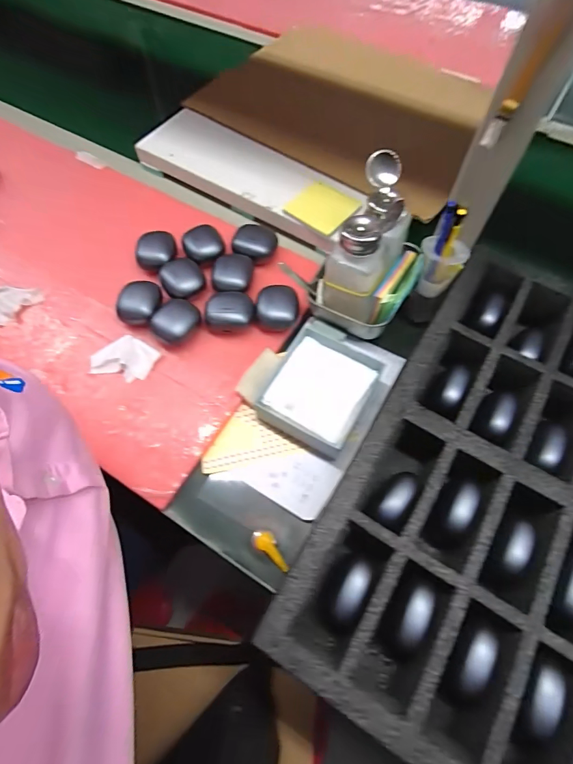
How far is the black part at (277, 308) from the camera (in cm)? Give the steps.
Endpoints: (277, 284), (277, 331)
Real size: about 5.6 cm
Size in pixels = 331 - 284 = 47 px
Focal length: about 400 px
Depth = focal length * real size / size in pixels = 400 * 5.6 / 47 = 47.7 cm
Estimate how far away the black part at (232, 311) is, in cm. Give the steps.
Endpoints: (204, 311), (254, 311)
Real size: about 5.9 cm
Size in pixels = 254 - 204 = 50 px
Depth = focal length * real size / size in pixels = 400 * 5.9 / 50 = 47.2 cm
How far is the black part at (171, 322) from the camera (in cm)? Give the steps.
Endpoints: (190, 302), (160, 339)
Real size: about 5.7 cm
Size in pixels = sqrt((190 - 160)^2 + (339 - 302)^2) = 48 px
Depth = focal length * real size / size in pixels = 400 * 5.7 / 48 = 47.5 cm
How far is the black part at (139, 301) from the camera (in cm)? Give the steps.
Endpoints: (115, 303), (161, 303)
Real size: about 5.5 cm
Size in pixels = 161 - 115 = 46 px
Depth = focal length * real size / size in pixels = 400 * 5.5 / 46 = 47.8 cm
